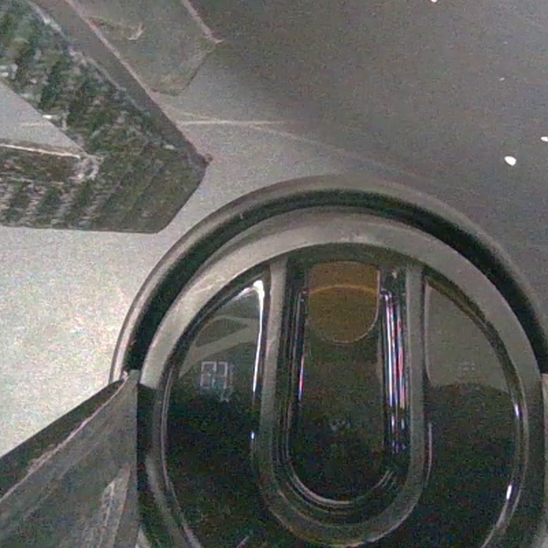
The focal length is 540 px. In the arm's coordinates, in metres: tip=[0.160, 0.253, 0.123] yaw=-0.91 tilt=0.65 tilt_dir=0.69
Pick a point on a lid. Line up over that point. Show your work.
Lid: at (339, 426)
Going straight down, the gripper lands at: (341, 407)
Offset right in the image: about -0.001 m
Offset up in the image: about -0.003 m
Image right, in the arm's axes = (cos(yaw), sin(yaw)) = (cos(-0.91), sin(-0.91)) = (0.614, -0.790)
Image up, in the arm's axes = (-sin(yaw), cos(yaw)) = (0.790, 0.614)
Move = offset right * image right + offset up * image up = -0.001 * (0.614, -0.790) + (-0.003) * (0.790, 0.614) = (-0.003, -0.001) m
Goal = tip + move = (0.160, 0.253) + (-0.003, -0.001) = (0.157, 0.252) m
Length of the move = sqrt((-0.003)^2 + (-0.001)^2) = 0.003 m
Lined up already (within 0.02 m)? 0.003 < 0.02, so yes
